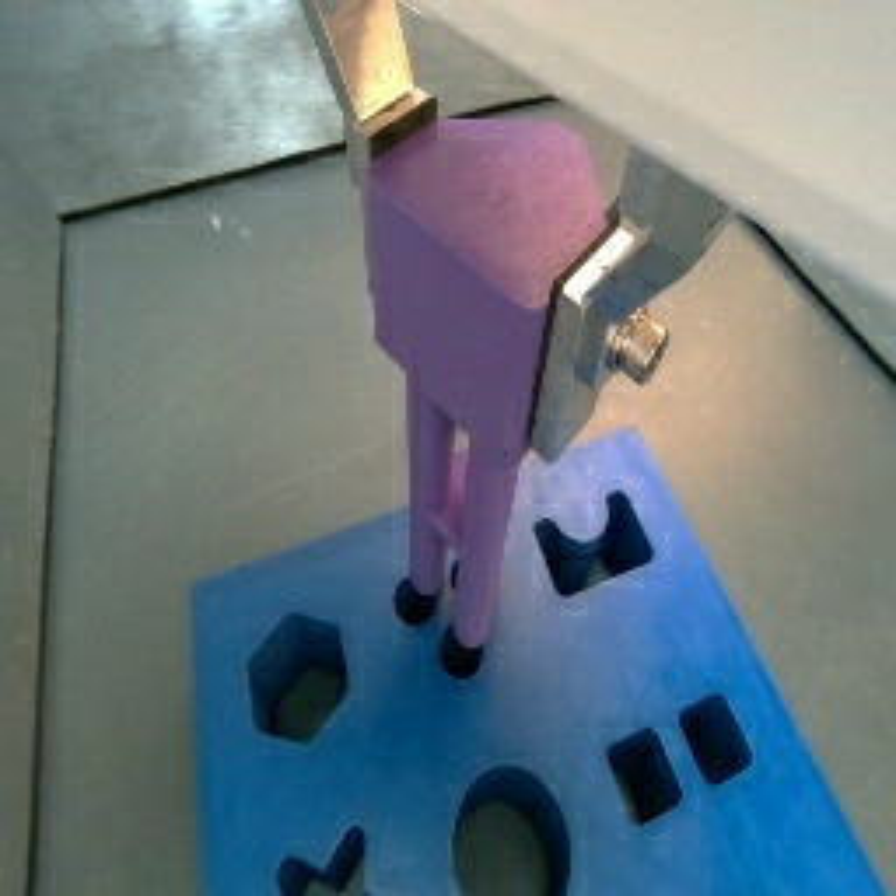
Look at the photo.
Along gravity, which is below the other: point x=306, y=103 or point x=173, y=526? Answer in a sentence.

It's point x=173, y=526.

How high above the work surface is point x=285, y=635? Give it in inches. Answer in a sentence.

It's 1.6 in up.

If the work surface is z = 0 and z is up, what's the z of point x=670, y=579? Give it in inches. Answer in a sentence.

It's 2.0 in up.

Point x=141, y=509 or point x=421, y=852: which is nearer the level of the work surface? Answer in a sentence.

Point x=141, y=509 is lower.

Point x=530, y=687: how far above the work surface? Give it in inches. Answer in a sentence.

Its height is 1.9 in.

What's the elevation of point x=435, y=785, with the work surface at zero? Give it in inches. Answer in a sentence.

Its height is 1.9 in.

